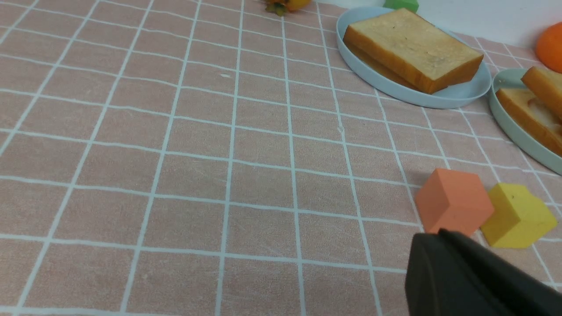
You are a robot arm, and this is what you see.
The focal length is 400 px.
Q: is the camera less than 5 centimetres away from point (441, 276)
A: Nope
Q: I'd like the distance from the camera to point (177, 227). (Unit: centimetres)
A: Approx. 25.8 centimetres
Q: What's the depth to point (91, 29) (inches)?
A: Approx. 15.3 inches
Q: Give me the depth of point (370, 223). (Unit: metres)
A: Approx. 0.316 metres
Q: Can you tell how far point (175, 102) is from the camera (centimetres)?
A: Approx. 35.2 centimetres
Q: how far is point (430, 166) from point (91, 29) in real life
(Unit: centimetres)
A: Approx. 35.7 centimetres
